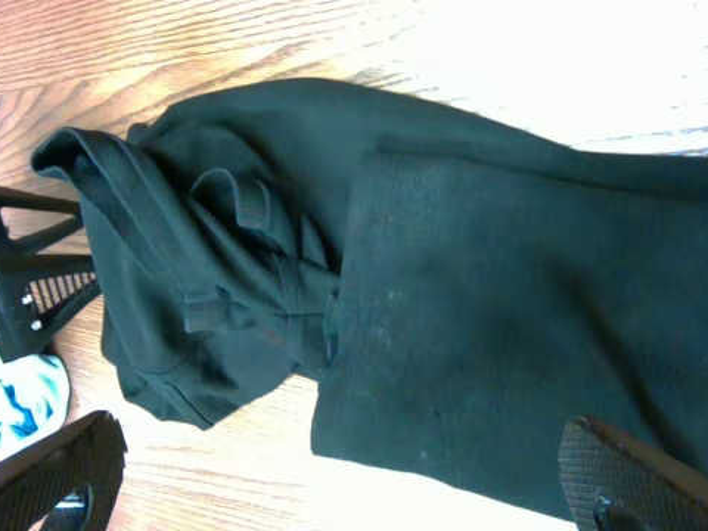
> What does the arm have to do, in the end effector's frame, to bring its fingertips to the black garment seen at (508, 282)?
right by 3.0 in, then down by 1.1 in, then forward by 4.8 in
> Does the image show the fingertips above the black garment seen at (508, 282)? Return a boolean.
false
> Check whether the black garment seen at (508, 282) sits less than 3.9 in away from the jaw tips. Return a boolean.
false
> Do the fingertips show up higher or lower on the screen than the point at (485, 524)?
higher
